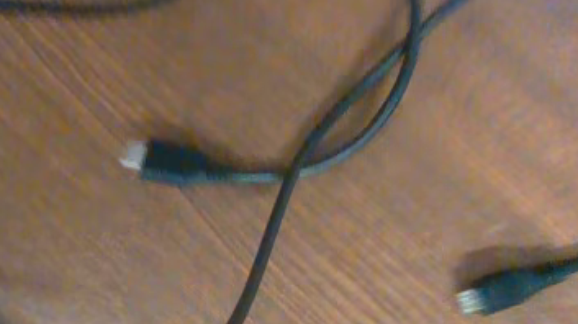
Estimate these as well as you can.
From the viewpoint of this photo, the spot at pixel <372, 63> is 0.258 metres away.
The range from the camera to the spot at pixel <388, 58> is 0.257 metres.
From where the picture was taken, the spot at pixel <225, 200> is about 0.251 metres away.
In camera coordinates, the spot at pixel <133, 143> has a depth of 0.257 metres.
Taking depth into account, the spot at pixel <225, 200> and the spot at pixel <388, 58> are 0.100 metres apart.
